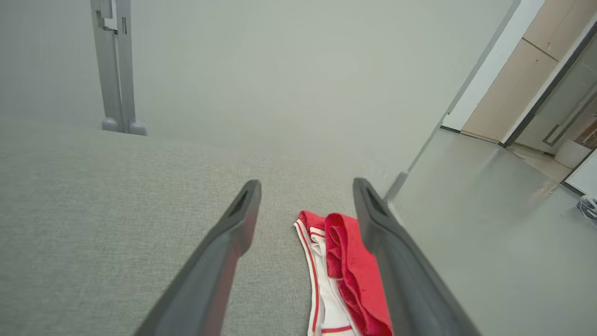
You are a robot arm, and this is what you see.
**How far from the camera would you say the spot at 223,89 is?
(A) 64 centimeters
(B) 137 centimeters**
(A)

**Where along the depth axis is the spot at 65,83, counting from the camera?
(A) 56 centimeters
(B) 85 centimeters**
(A)

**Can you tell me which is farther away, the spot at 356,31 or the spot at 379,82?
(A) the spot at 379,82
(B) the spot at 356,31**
(A)

